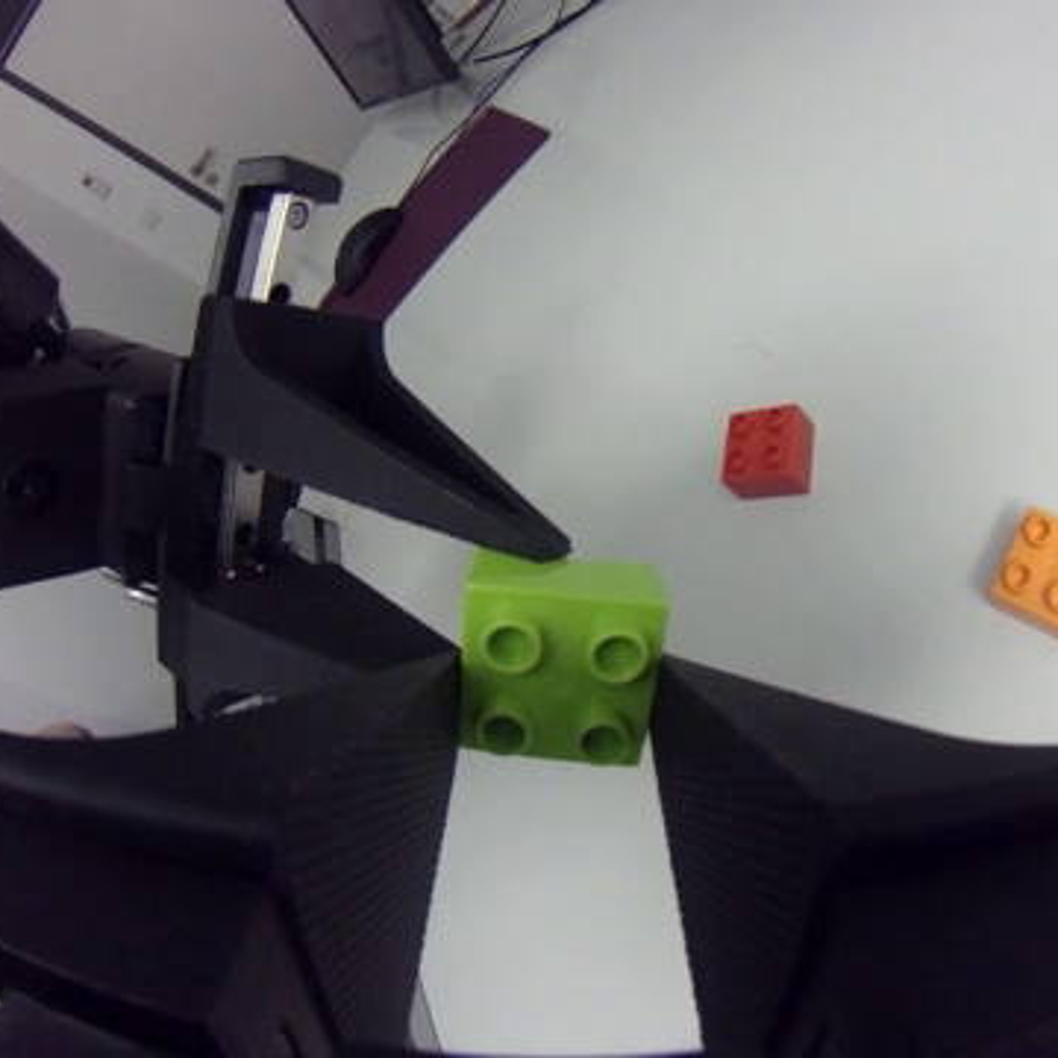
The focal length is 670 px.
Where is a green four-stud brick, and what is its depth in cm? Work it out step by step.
Position in the image: (565, 659)
Edges: (459, 649), (653, 667)
Apparent size = sqrt((653 - 459)^2 + (667 - 649)^2) = 195 px
True size: about 3.0 cm
Distance = focal length * true size / apparent size = 670 * 3.0 / 195 = 10.3 cm
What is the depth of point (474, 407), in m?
0.449
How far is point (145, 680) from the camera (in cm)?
119.7
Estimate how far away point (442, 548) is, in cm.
40.6
